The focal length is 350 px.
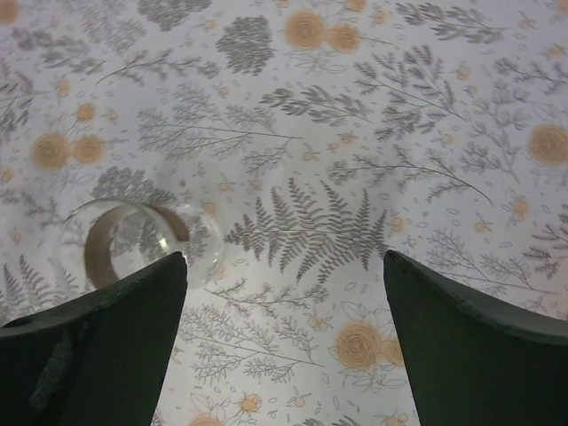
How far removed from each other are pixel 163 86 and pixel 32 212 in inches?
7.37

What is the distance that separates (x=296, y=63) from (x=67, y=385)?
338mm

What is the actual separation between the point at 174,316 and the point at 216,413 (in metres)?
0.26

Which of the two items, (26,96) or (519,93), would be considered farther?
(26,96)

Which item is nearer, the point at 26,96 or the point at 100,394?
the point at 100,394

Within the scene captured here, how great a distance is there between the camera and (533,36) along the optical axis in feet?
1.10

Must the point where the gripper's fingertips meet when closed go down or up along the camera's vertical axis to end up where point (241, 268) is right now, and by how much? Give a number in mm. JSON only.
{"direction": "down", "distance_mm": 31}

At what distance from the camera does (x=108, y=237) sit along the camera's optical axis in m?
0.26

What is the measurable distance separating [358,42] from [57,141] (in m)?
0.32

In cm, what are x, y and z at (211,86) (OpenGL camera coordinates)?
(-7.6, 13.1, -34.9)

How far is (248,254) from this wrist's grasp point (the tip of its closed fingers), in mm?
195

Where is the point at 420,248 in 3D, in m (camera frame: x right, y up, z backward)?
(0.127, -0.031, -0.331)

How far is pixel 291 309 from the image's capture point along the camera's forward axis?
335 mm

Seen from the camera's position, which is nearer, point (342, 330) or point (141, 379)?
point (141, 379)

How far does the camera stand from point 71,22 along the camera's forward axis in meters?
0.36

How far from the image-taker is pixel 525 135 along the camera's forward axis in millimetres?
330

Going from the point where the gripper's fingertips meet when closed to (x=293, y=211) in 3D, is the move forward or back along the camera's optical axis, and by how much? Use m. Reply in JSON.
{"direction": "forward", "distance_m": 0.190}

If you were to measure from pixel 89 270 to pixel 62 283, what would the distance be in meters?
0.14

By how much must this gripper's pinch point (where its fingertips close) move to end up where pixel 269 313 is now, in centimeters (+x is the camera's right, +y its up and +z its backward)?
(-1.6, -7.4, -18.7)

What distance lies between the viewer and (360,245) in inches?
13.16

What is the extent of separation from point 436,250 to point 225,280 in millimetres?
204

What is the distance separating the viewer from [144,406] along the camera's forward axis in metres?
0.10

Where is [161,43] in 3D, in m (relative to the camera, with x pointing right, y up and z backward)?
(-0.130, 0.178, -0.354)

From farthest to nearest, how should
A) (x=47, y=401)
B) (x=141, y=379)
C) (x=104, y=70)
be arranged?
(x=104, y=70)
(x=141, y=379)
(x=47, y=401)

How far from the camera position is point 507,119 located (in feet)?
1.09

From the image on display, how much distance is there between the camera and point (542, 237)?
0.33 m

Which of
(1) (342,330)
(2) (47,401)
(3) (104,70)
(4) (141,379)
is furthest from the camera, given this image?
(3) (104,70)
